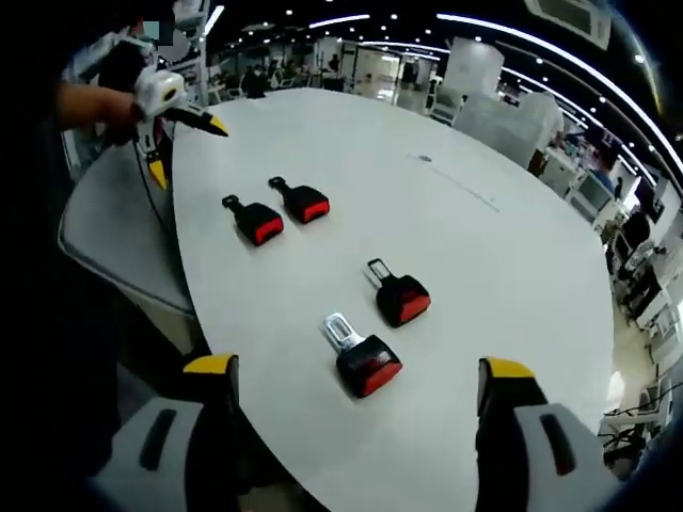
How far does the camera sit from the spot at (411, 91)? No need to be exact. 3.86 meters
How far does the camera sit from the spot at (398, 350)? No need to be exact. 0.22 meters
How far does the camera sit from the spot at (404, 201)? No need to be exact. 0.40 meters
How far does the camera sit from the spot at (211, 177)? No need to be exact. 0.41 meters
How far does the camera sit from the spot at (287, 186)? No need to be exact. 0.39 meters
